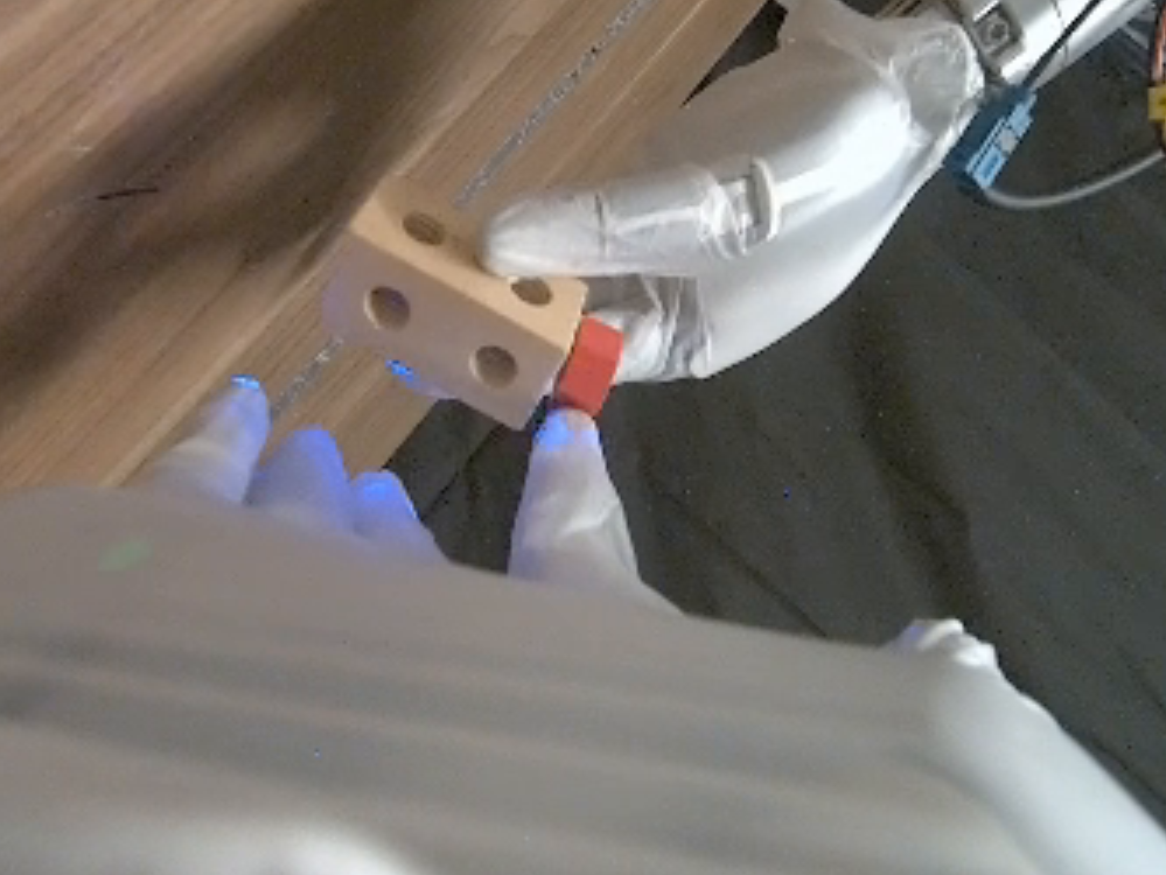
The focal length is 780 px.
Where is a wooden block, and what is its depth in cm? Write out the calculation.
Position in the image: (477, 330)
Edge pixels: (338, 258), (560, 360)
Size in pixels = sqrt((560 - 338)**2 + (360 - 258)**2) = 244 px
Actual size ~ 6.5 cm
Distance from the camera = focal length * actual size / size in pixels = 780 * 6.5 / 244 = 20.8 cm
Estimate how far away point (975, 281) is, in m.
0.820
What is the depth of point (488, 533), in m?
0.683
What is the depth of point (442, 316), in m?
0.213
